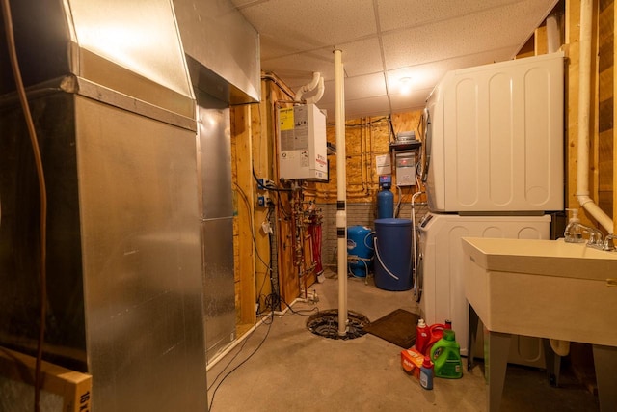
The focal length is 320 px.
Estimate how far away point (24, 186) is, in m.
1.10
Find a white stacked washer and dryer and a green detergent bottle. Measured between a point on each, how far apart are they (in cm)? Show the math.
White stacked washer and dryer: pixel (489, 177), depth ~ 206.4 cm
Green detergent bottle: pixel (447, 356), depth ~ 196.5 cm
Gap in the image plane ~ 115.8 cm
Depth gap = 206.4 - 196.5 = 9.9 cm
Total distance = sqrt(gap in the image plane**2 + depth gap**2) = sqrt(115.8**2 + 9.9**2) = 116.2 cm
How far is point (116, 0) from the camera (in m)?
1.17
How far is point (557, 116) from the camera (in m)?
1.93
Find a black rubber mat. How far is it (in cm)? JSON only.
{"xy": [395, 328], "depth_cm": 256.2}
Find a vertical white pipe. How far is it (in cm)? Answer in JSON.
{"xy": [340, 191], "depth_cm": 245.4}
